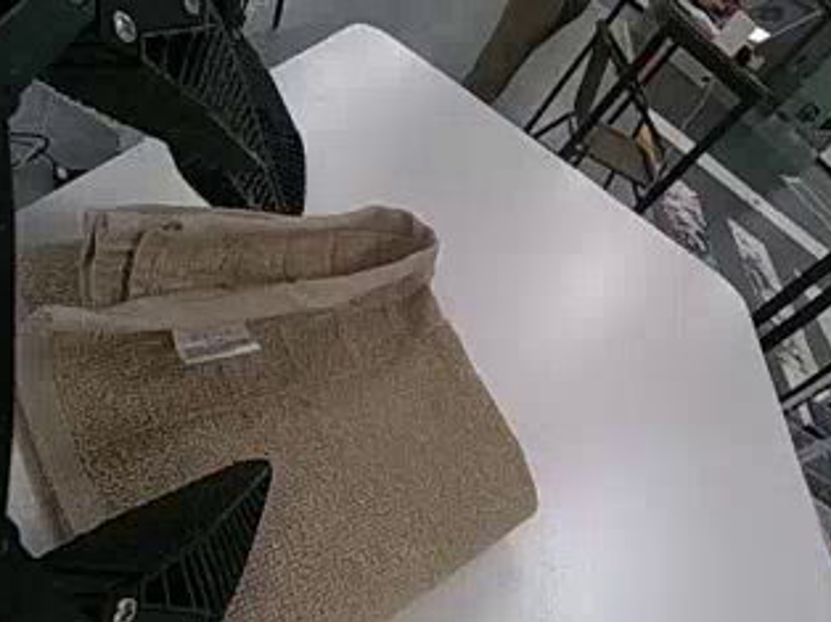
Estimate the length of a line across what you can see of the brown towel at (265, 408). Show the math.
Physical span ~ 18.6 cm
Opposite edges: (56, 493), (454, 332)
Apparent span = sqrt((454 - 56)**2 + (493 - 332)**2) = 429 px
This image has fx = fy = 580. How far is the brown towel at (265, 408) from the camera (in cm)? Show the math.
Depth = focal length * physical span / apparent span = 580 * 18.6 / 429 = 25.1 cm
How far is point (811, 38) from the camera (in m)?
7.46
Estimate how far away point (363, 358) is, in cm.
28.8
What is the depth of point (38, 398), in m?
0.21
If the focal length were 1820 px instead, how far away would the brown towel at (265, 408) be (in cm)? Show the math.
Depth = focal length * physical span / apparent span = 1820 * 18.6 / 429 = 78.9 cm
